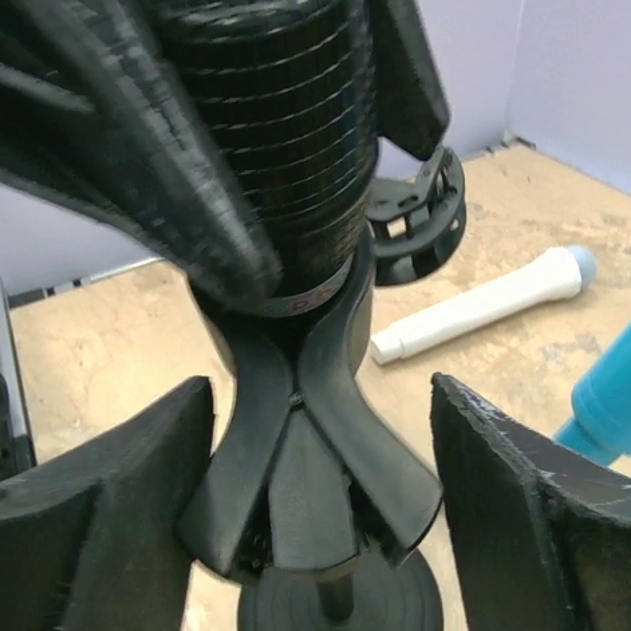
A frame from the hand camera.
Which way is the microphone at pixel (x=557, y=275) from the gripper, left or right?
Right.
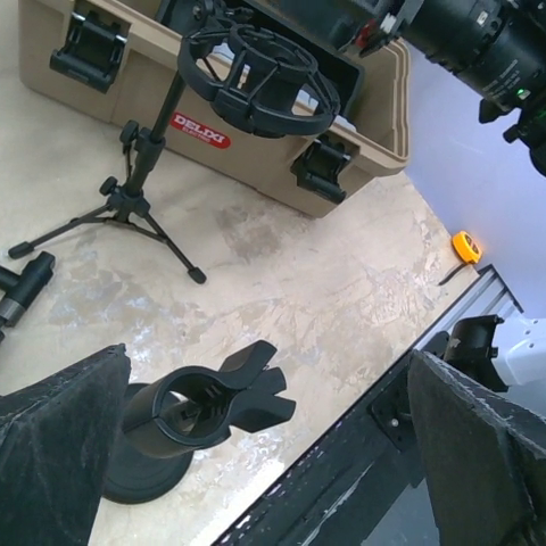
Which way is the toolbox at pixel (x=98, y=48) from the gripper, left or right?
Left.
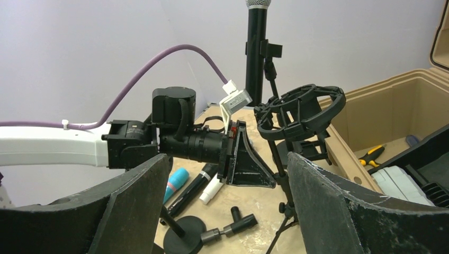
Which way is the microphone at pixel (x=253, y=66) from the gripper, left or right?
Right.
